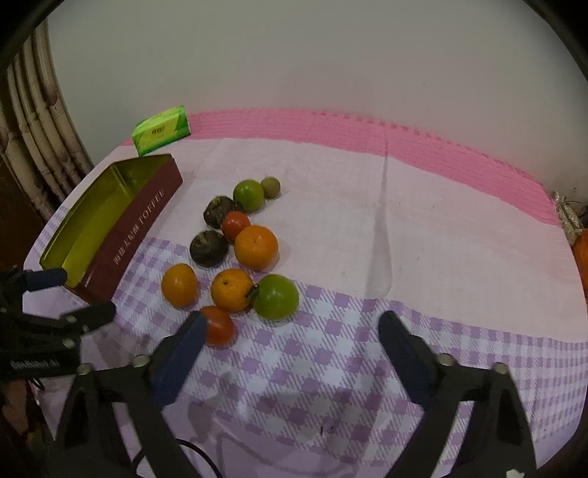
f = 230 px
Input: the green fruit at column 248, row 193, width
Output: approx. 37 mm
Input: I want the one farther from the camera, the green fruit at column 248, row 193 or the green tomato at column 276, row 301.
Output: the green fruit
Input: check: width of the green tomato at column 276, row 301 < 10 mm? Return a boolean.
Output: false
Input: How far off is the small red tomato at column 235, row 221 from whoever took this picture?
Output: approx. 217 mm
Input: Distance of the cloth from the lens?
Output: approx. 244 mm
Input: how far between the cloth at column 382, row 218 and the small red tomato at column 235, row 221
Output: approx. 162 mm
